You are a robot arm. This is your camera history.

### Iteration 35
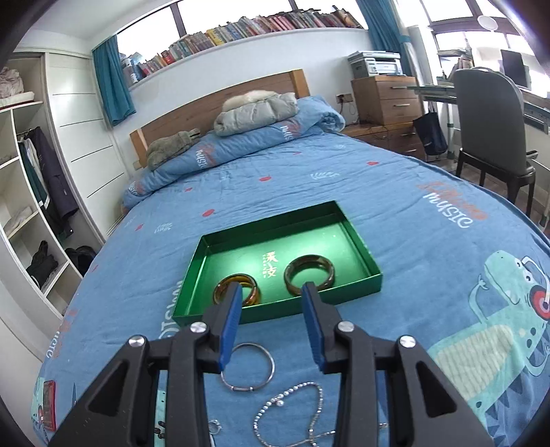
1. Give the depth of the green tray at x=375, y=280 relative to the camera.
about 23.9 centimetres
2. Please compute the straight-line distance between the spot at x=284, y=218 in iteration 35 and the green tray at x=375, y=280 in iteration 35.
about 24.0 centimetres

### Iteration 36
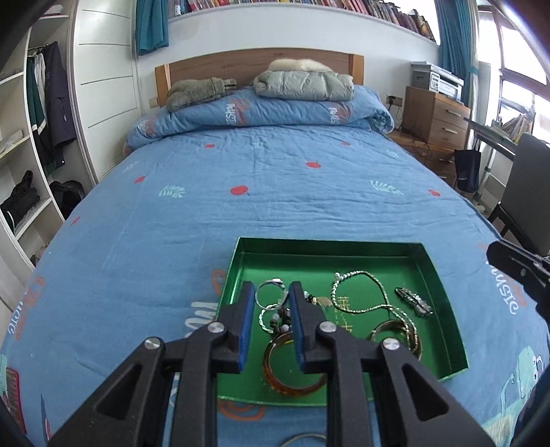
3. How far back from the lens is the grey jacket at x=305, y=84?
about 89.3 centimetres
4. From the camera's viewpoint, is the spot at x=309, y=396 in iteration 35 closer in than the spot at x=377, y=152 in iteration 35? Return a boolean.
true
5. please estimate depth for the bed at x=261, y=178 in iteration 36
about 53.3 centimetres
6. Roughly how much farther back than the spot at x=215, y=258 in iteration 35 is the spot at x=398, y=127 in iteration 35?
about 94.1 centimetres
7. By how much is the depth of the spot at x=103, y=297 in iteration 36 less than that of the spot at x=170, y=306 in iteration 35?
8.3 centimetres
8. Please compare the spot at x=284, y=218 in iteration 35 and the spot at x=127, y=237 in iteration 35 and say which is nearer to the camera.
the spot at x=284, y=218 in iteration 35
